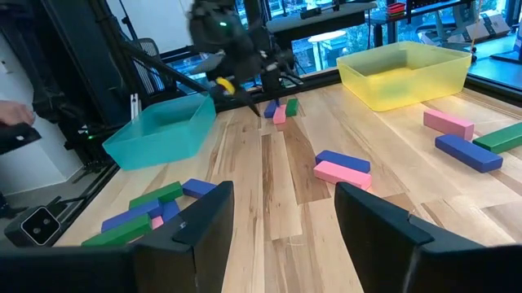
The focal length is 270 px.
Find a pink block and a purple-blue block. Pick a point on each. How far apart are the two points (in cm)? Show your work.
Pink block: pixel (439, 121), depth ≈ 39.3 cm
Purple-blue block: pixel (151, 207), depth ≈ 35.2 cm
Gap in the image plane ≈ 42.9 cm
Depth gap = 39.3 − 35.2 = 4.1 cm
Total distance = √(gap in the image plane² + depth gap²) = √(42.9² + 4.1²) = 43.1 cm
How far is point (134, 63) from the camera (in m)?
0.699
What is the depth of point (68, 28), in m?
2.381
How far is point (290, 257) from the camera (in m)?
0.266
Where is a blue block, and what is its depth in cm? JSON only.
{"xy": [484, 161], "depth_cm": 30.0}
